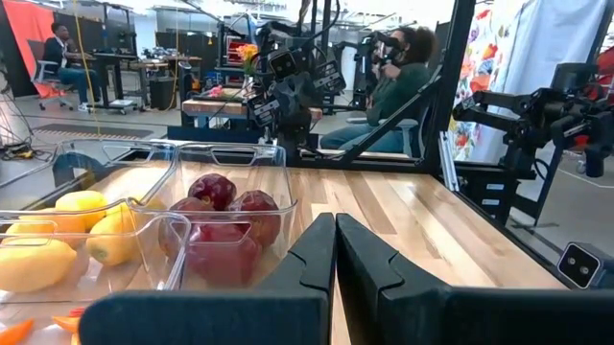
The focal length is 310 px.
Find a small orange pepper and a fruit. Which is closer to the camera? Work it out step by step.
Small orange pepper: at (67, 322), depth: about 26.5 cm
Fruit: at (36, 259), depth: about 30.4 cm
Depths: 26.5 < 30.4
Closer: small orange pepper
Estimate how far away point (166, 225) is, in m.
0.290
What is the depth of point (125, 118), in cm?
478.6
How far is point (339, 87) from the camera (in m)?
0.587
